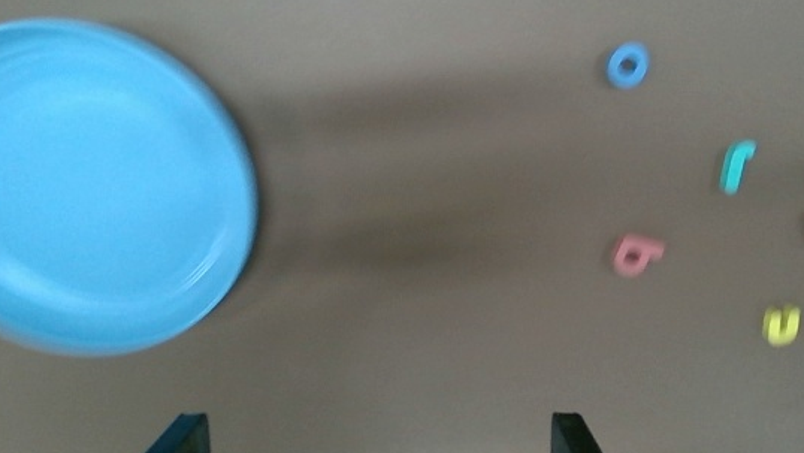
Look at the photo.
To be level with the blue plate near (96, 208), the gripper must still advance 19.4 centimeters.
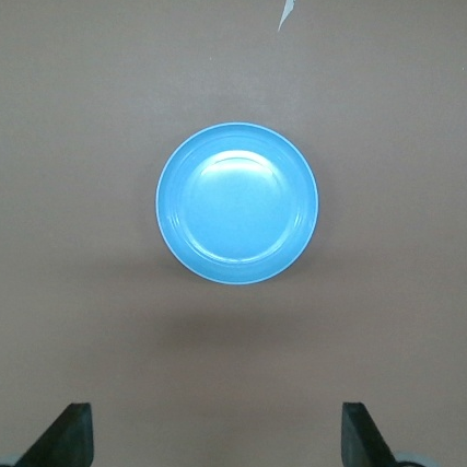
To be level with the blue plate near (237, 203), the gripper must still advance 38.2 centimeters.
